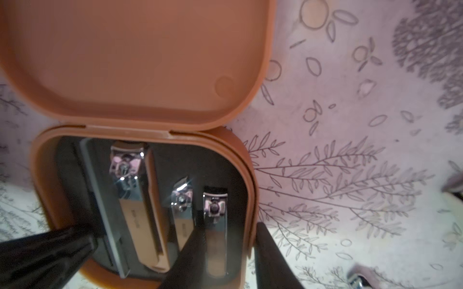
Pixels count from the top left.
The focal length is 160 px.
**Right or left: which way to slide the gripper toward the lid? Reply in plain English.**
Left for the lid.

**How much reach is still needed along the approach axis to get level with the lid? Round it. Reply in plain English.**
About 1 centimeter along the axis.

**How far does the small clipper near x=214, y=201 lie from the point of view of this shot? Round it. Reply in plain English.**
Estimated at 8 centimeters.

